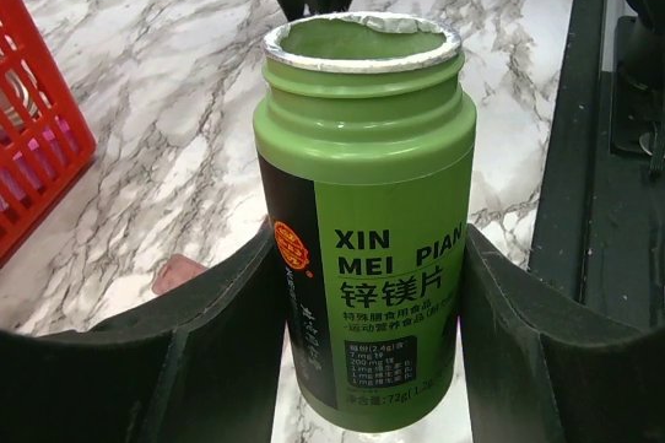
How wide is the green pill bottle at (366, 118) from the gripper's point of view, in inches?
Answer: 1.7 in
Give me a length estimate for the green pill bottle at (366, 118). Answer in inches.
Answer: 4.3 in
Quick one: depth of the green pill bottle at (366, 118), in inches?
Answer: 3.4 in
